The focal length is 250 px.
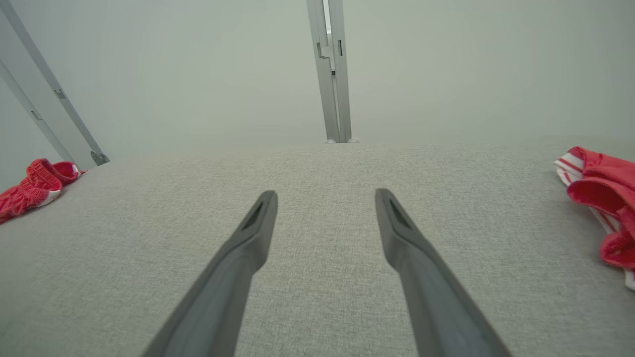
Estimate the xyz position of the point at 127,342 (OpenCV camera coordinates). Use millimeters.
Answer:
(-148, 128, 181)

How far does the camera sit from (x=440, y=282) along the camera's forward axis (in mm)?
66

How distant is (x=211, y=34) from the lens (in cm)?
64.2

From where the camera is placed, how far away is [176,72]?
725 mm

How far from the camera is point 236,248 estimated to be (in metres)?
0.077

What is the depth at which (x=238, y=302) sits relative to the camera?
0.067 meters

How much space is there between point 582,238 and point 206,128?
88.7 centimetres

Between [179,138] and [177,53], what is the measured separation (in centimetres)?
29.4

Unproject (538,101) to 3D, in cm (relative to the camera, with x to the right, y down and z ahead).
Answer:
(52.1, -17.9, 56.3)

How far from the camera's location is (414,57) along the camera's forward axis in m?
0.573

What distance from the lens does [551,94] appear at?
0.548 meters

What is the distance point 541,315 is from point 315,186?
0.228m

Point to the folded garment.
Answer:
(602, 198)

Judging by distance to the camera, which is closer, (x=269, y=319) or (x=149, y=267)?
(x=269, y=319)

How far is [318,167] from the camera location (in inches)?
13.71

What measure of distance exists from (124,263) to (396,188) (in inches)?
11.85

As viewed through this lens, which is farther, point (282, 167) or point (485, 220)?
point (282, 167)

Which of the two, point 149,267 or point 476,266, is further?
point 149,267
